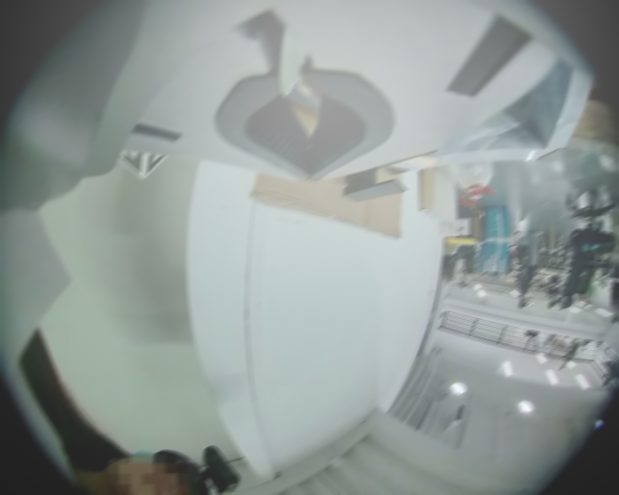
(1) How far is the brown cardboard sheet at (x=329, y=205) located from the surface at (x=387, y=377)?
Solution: around 1507 millimeters
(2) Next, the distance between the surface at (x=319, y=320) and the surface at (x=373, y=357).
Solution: around 579 millimeters
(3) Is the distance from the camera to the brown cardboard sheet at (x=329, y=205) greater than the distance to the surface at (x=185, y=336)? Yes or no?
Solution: yes
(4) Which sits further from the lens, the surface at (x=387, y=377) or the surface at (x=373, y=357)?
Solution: the surface at (x=387, y=377)
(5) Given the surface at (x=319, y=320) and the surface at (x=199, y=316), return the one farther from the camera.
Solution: the surface at (x=319, y=320)
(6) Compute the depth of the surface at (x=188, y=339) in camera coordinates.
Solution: around 170 millimeters
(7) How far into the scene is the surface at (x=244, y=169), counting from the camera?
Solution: around 203 millimeters
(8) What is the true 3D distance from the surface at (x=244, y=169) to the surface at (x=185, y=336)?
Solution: around 282 millimeters
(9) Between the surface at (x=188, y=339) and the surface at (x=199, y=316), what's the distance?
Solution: around 47 millimeters
